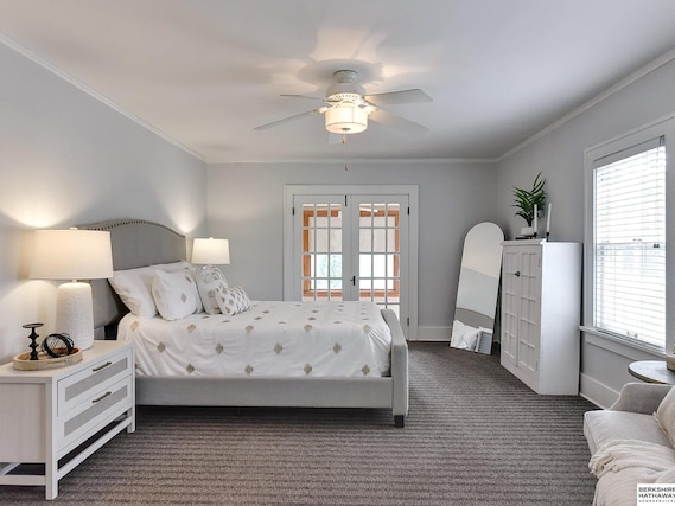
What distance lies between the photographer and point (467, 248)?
17.2 ft

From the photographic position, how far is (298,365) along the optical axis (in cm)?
285

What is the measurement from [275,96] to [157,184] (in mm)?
1710

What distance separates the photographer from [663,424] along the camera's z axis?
5.20ft

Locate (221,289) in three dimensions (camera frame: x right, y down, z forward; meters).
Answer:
(-0.96, 0.31, 3.36)

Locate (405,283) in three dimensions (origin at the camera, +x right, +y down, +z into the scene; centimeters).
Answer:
(92, 42, 545)

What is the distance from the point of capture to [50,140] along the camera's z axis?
103 inches

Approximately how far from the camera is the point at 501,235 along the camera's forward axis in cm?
499

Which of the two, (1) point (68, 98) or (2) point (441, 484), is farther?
(1) point (68, 98)

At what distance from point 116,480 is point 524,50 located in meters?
3.34

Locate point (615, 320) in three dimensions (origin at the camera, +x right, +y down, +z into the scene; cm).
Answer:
(207, 50, 297)

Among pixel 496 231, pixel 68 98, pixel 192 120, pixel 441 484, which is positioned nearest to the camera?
pixel 441 484

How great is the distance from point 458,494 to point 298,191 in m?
4.14

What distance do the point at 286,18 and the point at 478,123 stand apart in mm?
2412

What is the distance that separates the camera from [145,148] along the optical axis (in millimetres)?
3797

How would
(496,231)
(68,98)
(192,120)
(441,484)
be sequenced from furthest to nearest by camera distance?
1. (496,231)
2. (192,120)
3. (68,98)
4. (441,484)

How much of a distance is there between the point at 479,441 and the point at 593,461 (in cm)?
115

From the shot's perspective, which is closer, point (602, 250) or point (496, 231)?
point (602, 250)

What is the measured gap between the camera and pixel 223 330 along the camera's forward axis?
2.88 meters

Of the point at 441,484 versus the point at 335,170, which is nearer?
the point at 441,484

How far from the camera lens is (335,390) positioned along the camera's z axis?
9.26 feet

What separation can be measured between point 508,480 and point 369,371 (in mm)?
1035

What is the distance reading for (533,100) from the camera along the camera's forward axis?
3198mm
